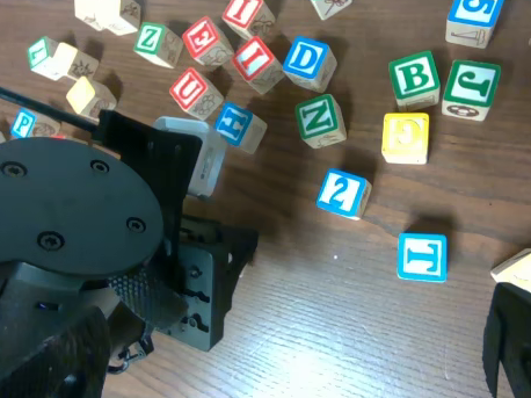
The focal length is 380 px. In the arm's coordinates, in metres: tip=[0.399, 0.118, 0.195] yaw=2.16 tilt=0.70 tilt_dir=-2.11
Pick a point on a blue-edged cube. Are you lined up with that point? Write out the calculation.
Blue-edged cube: pixel (239, 127)
Spot straight below the gripper: (378, 286)
Error right in the image: about -0.103 m
Error up in the image: about 0.125 m
Image right, in the arm's axes = (cos(yaw), sin(yaw)) = (cos(2.16), sin(2.16)) = (-0.556, 0.831)
Image up, in the arm's axes = (-sin(yaw), cos(yaw)) = (-0.831, -0.556)
Move = error right * image right + error up * image up = -0.103 * (-0.556, 0.831) + 0.125 * (-0.831, -0.556) = (-0.047, -0.155) m
Goal = tip + move = (0.399, 0.118) + (-0.047, -0.155) = (0.352, -0.037) m
Length of the move = sqrt((-0.047)^2 + (-0.155)^2) = 0.162 m
Lined up (within 0.02 m)? 0.162 >= 0.02, so no
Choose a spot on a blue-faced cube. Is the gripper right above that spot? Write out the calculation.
Blue-faced cube: pixel (422, 247)
Spot straight below the gripper: (378, 286)
Error right in the image: about 0.033 m
Error up in the image: about 0.027 m
Image right, in the arm's axes = (cos(yaw), sin(yaw)) = (cos(2.16), sin(2.16)) = (-0.556, 0.831)
Image up, in the arm's axes = (-sin(yaw), cos(yaw)) = (-0.831, -0.556)
Move = error right * image right + error up * image up = 0.033 * (-0.556, 0.831) + 0.027 * (-0.831, -0.556) = (-0.041, 0.012) m
Goal = tip + move = (0.399, 0.118) + (-0.041, 0.012) = (0.358, 0.130) m
Length of the move = sqrt((-0.041)^2 + 0.012^2) = 0.043 m
Lined up (within 0.02 m)? 0.043 >= 0.02, so no
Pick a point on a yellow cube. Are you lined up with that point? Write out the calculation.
Yellow cube: pixel (407, 125)
Spot straight below the gripper: (378, 286)
Error right in the image: about 0.028 m
Error up in the image: about 0.110 m
Image right, in the arm's axes = (cos(yaw), sin(yaw)) = (cos(2.16), sin(2.16)) = (-0.556, 0.831)
Image up, in the arm's axes = (-sin(yaw), cos(yaw)) = (-0.831, -0.556)
Move = error right * image right + error up * image up = 0.028 * (-0.556, 0.831) + 0.110 * (-0.831, -0.556) = (-0.107, -0.038) m
Goal = tip + move = (0.399, 0.118) + (-0.107, -0.038) = (0.292, 0.080) m
Length of the move = sqrt((-0.107)^2 + (-0.038)^2) = 0.114 m
Lined up (within 0.02 m)? 0.114 >= 0.02, so no
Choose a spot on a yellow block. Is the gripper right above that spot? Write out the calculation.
Yellow block: pixel (528, 270)
Spot straight below the gripper: (378, 286)
Error right in the image: about 0.092 m
Error up in the image: about 0.013 m
Image right, in the arm's axes = (cos(yaw), sin(yaw)) = (cos(2.16), sin(2.16)) = (-0.556, 0.831)
Image up, in the arm's axes = (-sin(yaw), cos(yaw)) = (-0.831, -0.556)
Move = error right * image right + error up * image up = 0.092 * (-0.556, 0.831) + 0.013 * (-0.831, -0.556) = (-0.062, 0.069) m
Goal = tip + move = (0.399, 0.118) + (-0.062, 0.069) = (0.337, 0.187) m
Length of the move = sqrt((-0.062)^2 + 0.069^2) = 0.093 m
Lined up (within 0.02 m)? 0.093 >= 0.02, so no
